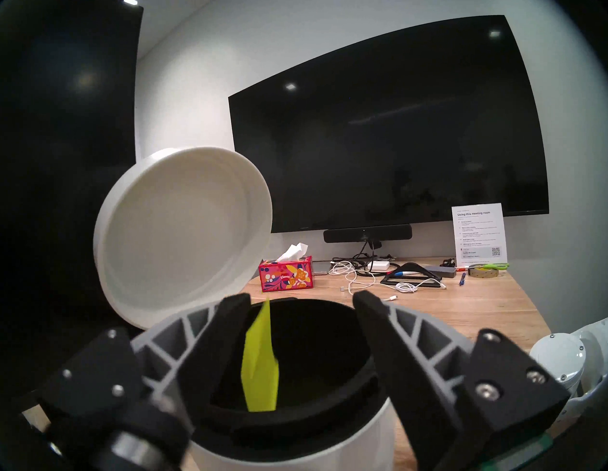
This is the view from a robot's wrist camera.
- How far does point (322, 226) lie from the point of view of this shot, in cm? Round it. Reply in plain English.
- Looking through the camera, point (322, 226) is about 134 centimetres away.
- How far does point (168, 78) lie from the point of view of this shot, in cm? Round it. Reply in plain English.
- Looking through the camera, point (168, 78) is about 193 centimetres away.
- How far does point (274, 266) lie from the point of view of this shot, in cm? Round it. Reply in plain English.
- Looking through the camera, point (274, 266) is about 101 centimetres away.
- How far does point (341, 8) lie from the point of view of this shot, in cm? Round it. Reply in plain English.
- Looking through the camera, point (341, 8) is about 116 centimetres away.
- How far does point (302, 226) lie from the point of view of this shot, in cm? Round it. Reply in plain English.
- Looking through the camera, point (302, 226) is about 139 centimetres away.
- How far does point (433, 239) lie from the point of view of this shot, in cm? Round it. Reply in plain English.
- Looking through the camera, point (433, 239) is about 118 centimetres away.
